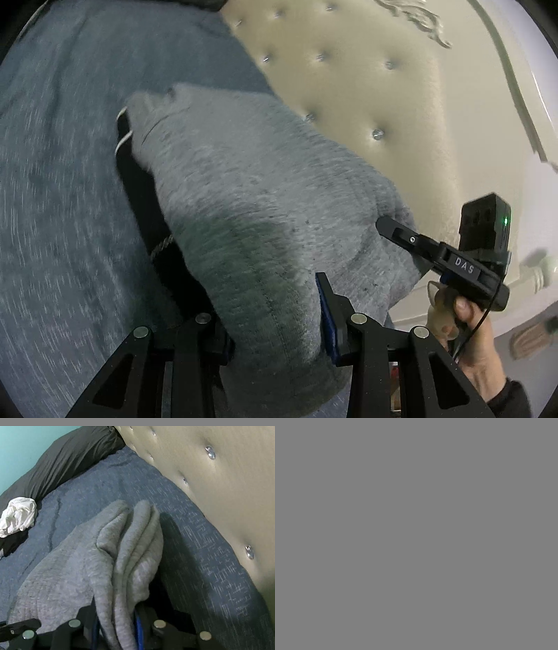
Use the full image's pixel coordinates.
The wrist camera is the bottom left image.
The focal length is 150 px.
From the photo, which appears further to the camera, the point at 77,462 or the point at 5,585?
the point at 77,462

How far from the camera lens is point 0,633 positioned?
9.3cm

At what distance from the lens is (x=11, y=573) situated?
43.4 centimetres

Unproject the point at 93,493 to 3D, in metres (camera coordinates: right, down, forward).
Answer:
(-0.154, -0.164, 0.521)

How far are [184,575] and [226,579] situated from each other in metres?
0.063

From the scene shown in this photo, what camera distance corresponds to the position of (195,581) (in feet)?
0.644

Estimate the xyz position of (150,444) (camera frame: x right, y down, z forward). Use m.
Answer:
(0.044, -0.249, 0.350)

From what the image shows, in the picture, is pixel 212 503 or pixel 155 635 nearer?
pixel 155 635

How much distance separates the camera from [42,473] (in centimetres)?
66.5

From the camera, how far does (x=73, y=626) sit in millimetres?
67

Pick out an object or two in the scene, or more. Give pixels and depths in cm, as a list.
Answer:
- dark grey bolster (57, 467): 65.3 cm
- bedspread (92, 490): 54.7 cm
- cream tufted headboard (228, 460): 12.4 cm
- crumpled white cloth (15, 520): 56.7 cm

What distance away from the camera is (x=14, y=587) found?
0.378 meters

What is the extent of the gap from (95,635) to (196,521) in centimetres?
24.4

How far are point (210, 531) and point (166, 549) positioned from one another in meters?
0.084

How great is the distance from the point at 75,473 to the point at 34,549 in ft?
1.496

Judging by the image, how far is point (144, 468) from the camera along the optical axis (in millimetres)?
456

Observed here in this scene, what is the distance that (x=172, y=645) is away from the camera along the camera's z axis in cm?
6.1

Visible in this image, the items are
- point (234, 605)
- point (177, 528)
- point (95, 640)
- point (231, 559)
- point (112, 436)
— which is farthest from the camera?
point (112, 436)
